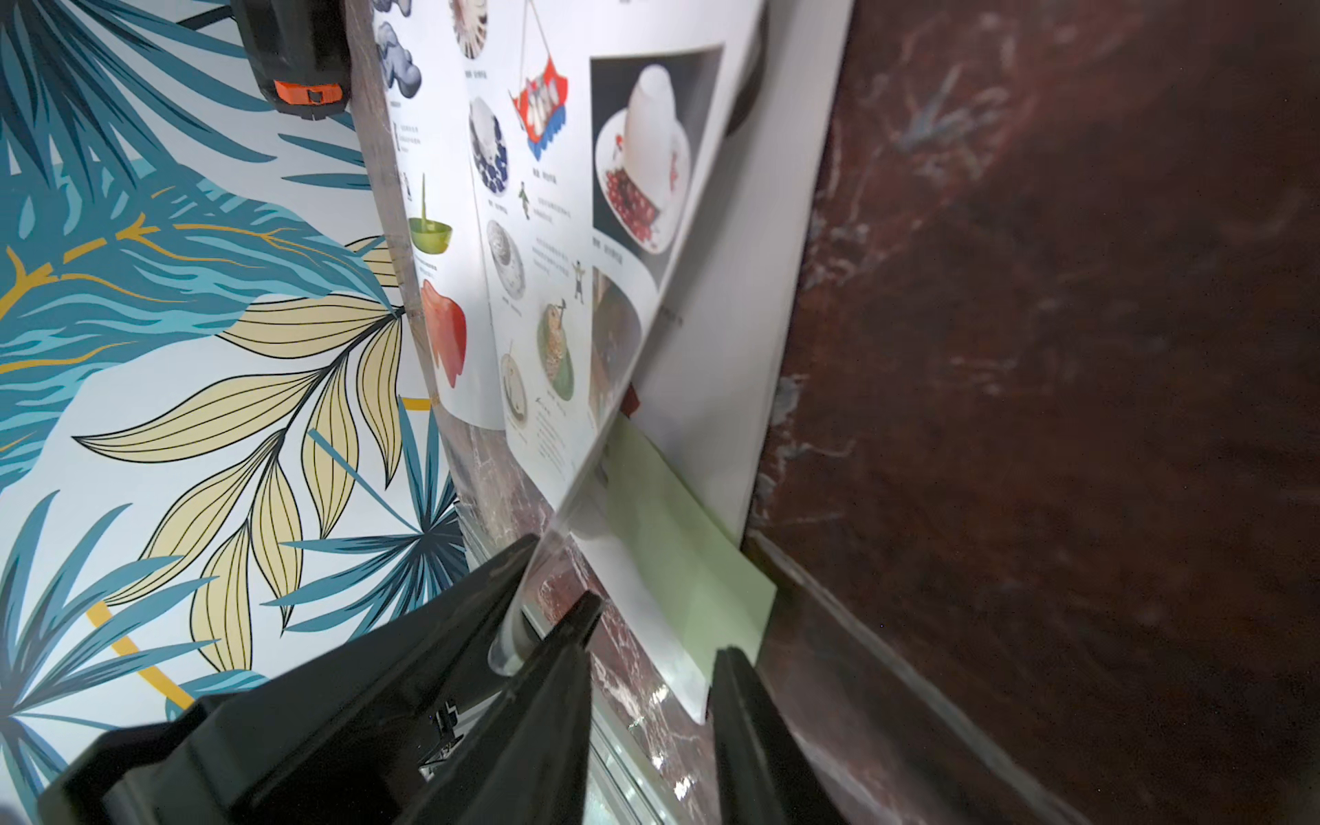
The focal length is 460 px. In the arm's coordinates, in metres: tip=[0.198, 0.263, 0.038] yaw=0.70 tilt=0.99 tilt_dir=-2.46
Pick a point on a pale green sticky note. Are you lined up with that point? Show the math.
Pale green sticky note: pixel (712, 591)
Going straight down, the gripper lands at: (754, 605)
Offset right in the image ≈ -0.014 m
Offset up in the image ≈ -0.008 m (measured in the arm's xy plane; from this camera angle, the point appears above the landing spot)
Image right, in the arm's axes = (cos(yaw), sin(yaw)) = (cos(0.70), sin(0.70)) = (0.765, 0.644)
Image up, in the arm's axes = (-sin(yaw), cos(yaw)) = (-0.644, 0.765)
Move = offset right · image right + offset up · image up = -0.014 · (0.765, 0.644) + (-0.008) · (-0.644, 0.765) = (-0.006, -0.015) m
Goal = tip + move = (0.198, 0.263) + (-0.006, -0.015) = (0.192, 0.248) m
Distance to move = √((-0.006)² + (-0.015)²) = 0.016 m
Lined up (within 0.02 m)? 0.016 < 0.02, so yes
